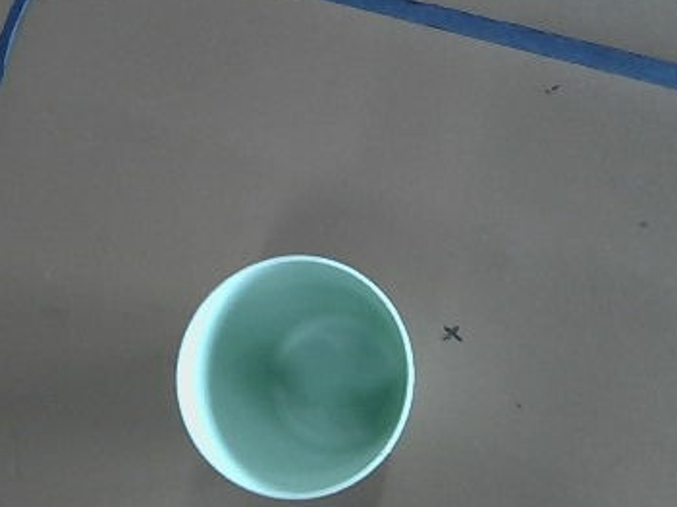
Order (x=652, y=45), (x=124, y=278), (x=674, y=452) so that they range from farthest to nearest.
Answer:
(x=124, y=278), (x=652, y=45), (x=674, y=452)

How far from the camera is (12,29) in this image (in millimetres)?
409

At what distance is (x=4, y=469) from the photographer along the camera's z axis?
1.243 ft

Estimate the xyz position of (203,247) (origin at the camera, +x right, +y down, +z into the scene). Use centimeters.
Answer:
(-5.8, -0.2, 37.8)

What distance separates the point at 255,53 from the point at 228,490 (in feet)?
0.610

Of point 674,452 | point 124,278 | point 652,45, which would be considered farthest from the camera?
point 124,278

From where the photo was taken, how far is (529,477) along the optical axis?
34.3 centimetres

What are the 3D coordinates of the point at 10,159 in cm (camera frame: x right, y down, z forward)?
(-14.8, -4.3, 40.0)

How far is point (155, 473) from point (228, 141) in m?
0.144

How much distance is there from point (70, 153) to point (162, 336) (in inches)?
3.69

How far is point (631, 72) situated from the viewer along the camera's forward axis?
1.176ft

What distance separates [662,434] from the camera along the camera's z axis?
337 millimetres

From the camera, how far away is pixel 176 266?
379mm

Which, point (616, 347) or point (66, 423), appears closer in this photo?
point (616, 347)

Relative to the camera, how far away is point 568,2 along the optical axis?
367 millimetres

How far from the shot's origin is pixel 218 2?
39.3cm

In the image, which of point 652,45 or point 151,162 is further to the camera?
point 151,162

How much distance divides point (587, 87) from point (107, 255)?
0.212m

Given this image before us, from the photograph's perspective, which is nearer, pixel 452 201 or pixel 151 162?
pixel 452 201

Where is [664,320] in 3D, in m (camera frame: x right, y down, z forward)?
(0.124, 0.026, 0.343)

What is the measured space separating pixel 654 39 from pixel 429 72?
89 mm

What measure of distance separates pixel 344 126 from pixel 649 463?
179mm

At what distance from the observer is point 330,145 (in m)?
0.375
